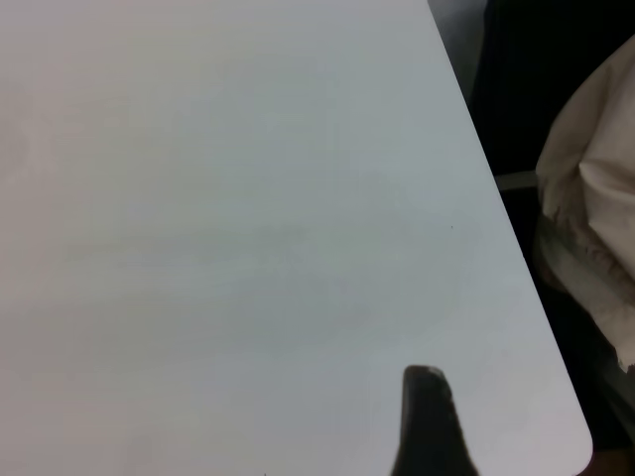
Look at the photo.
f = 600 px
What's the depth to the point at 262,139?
58.1 cm
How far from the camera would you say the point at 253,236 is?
52.1 cm
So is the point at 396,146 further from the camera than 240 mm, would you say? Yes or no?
yes
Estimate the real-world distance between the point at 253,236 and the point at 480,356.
21.1 cm
